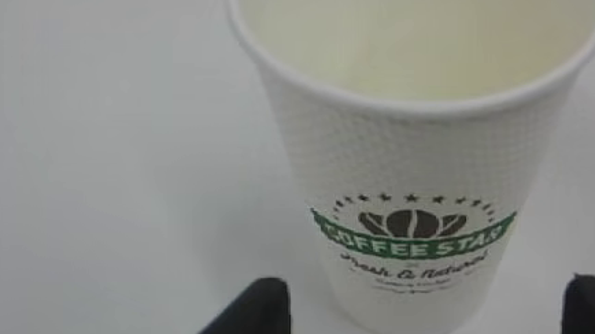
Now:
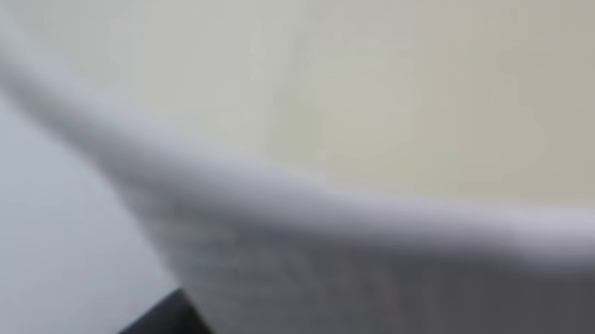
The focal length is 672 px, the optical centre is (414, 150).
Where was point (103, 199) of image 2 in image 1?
[213, 123]
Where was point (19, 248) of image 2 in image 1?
[163, 144]
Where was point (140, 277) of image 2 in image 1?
[229, 167]
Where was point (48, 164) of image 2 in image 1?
[182, 100]
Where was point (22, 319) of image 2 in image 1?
[162, 180]
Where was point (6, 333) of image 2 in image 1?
[152, 186]
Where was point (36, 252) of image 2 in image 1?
[172, 147]
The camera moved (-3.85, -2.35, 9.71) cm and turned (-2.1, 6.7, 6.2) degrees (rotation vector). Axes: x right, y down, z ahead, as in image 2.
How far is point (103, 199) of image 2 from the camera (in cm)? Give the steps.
Same point in image 1: (213, 123)
Lens distortion: small
Corrected for the turn = (213, 123) rotated by (2.1, -6.7, -6.2) degrees = (120, 124)
Disparity in y = 124 - 199 = -75 px
Pixels from centre = 124 - 150 = -26 px
Depth = (focal length * move down - pixels from centre * move ahead) / disparity = (672 * (-2.35) - (-26) * 9.71) / (-75) = (-1579.2 - (-252.46)) / (-75) = -1326.74 / (-75) = 17.7 cm
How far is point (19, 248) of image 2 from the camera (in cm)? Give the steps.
Same point in image 1: (163, 144)
Lens distortion: small
Corrected for the turn = (163, 144) rotated by (2.1, -6.7, -6.2) degrees = (68, 151)
Disparity in y = 151 - 248 = -97 px
Pixels from centre = 151 - 150 = 1 px
Depth = (focal length * move down - pixels from centre * move ahead) / disparity = (672 * (-2.35) - 1 * 9.71) / (-97) = (-1579.2 - 9.71) / (-97) = -1588.91 / (-97) = 16.4 cm
